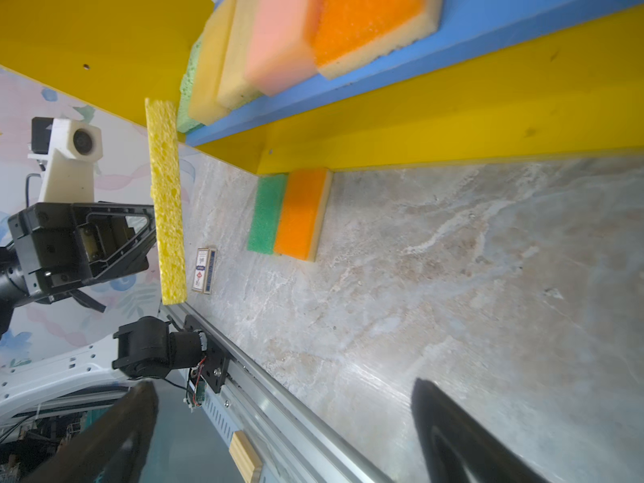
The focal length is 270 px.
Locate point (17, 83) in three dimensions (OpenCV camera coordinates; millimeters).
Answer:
(-613, -300, 462)

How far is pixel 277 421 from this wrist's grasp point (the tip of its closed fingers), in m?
0.318

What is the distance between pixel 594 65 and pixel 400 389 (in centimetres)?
26.7

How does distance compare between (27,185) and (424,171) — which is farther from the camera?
(27,185)

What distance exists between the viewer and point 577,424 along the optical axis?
0.194m

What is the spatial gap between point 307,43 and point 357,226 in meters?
0.194

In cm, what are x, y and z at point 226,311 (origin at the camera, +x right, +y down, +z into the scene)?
(-18.0, 12.2, 48.4)

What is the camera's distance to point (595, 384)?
0.192 meters

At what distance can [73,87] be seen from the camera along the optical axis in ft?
0.909

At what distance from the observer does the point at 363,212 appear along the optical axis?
325 mm

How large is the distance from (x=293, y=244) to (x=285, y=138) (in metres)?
0.173

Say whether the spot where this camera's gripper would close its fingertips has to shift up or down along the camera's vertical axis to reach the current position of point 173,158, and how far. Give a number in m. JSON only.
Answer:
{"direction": "up", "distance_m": 0.097}

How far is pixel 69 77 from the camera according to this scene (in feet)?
0.898

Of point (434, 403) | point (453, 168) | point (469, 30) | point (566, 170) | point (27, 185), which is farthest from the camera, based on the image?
point (27, 185)

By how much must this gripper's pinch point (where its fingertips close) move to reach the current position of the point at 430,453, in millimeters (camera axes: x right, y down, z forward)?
(49, 14, 1)

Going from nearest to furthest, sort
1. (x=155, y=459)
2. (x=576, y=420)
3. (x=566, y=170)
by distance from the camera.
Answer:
(x=576, y=420), (x=566, y=170), (x=155, y=459)

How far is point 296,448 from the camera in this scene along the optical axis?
1.079 feet

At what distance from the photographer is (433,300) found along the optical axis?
0.260 meters

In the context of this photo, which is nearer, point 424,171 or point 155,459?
point 424,171

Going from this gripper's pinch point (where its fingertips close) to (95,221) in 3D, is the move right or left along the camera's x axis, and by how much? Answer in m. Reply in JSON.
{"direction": "left", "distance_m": 0.181}

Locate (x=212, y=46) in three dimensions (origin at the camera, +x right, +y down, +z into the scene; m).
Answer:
(-0.120, -0.199, 0.280)

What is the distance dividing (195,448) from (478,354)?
1.651 ft

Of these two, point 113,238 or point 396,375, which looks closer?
point 113,238

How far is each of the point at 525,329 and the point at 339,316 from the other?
0.538 feet

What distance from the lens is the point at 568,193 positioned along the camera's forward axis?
0.216 m

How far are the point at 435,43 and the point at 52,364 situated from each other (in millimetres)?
582

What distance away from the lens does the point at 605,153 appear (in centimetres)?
20.5
